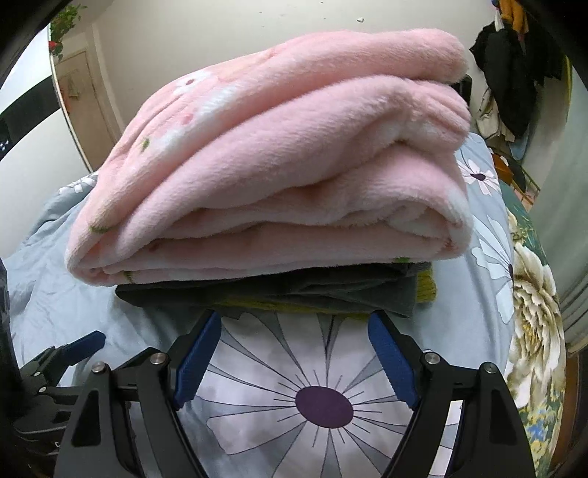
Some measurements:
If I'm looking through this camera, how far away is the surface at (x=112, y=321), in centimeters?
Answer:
16.5 centimeters or so.
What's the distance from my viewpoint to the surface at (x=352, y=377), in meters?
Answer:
Roughly 0.164 meters.
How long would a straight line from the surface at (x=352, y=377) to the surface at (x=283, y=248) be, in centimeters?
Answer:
Just about 13.2 centimeters.
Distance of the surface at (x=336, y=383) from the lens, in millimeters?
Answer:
Roughly 162 millimeters.
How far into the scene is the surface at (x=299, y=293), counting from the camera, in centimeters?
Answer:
About 16.0 centimeters.
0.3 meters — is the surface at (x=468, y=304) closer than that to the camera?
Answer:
yep
